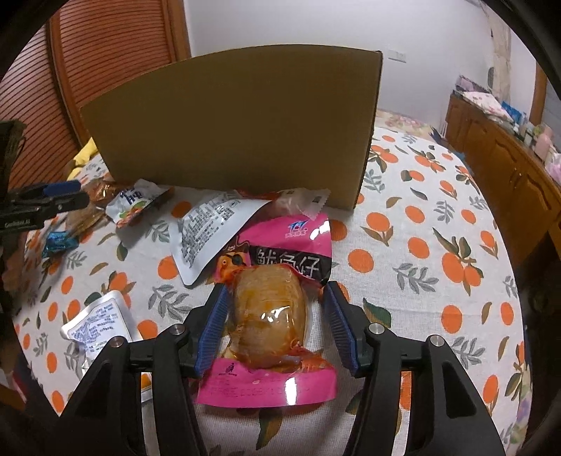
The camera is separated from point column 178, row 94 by 12.1 centimeters.
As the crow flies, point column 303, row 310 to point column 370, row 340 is 3.8 centimeters.
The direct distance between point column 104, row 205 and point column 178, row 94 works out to 15.4 centimeters.
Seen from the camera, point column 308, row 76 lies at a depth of 9.6 centimeters.
